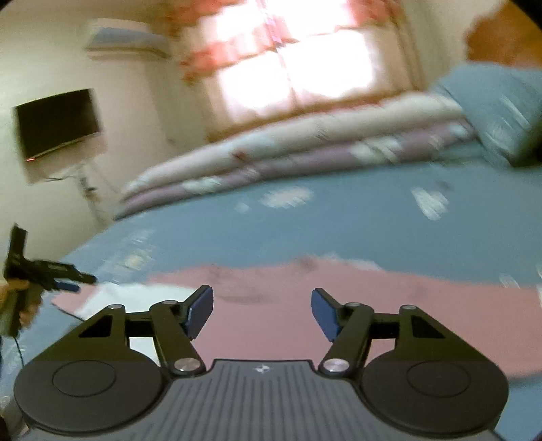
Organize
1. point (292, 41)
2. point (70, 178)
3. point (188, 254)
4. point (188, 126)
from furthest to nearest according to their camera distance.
point (188, 126)
point (292, 41)
point (70, 178)
point (188, 254)

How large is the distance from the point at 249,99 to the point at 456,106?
6.543 feet

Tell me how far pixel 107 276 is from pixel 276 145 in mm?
689

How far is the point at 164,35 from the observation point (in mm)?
1966

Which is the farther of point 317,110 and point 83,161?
point 317,110

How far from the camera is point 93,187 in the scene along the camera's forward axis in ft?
5.304

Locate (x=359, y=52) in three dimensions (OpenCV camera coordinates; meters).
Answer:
(0.823, -1.539, 1.628)

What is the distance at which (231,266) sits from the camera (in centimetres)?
45.1

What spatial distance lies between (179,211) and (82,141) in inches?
54.79

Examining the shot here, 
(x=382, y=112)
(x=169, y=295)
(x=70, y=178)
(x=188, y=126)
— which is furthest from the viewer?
(x=188, y=126)

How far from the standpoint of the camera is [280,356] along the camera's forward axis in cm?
24.1

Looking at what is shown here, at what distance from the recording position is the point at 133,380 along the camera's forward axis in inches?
1.82

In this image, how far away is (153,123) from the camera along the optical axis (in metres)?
2.204

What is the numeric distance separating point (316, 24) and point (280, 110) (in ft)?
3.024

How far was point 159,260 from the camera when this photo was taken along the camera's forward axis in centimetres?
57.5

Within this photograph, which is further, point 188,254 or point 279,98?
point 279,98

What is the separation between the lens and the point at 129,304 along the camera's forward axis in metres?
0.408

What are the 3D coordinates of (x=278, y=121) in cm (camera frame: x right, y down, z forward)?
(14.9, -104.5, 219.5)

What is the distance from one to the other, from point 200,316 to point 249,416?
69mm

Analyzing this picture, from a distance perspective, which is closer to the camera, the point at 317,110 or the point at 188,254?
the point at 188,254

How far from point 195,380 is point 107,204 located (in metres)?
2.095

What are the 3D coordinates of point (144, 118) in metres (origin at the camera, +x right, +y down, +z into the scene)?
(-1.163, -1.134, 2.104)

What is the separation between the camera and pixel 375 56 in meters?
1.592
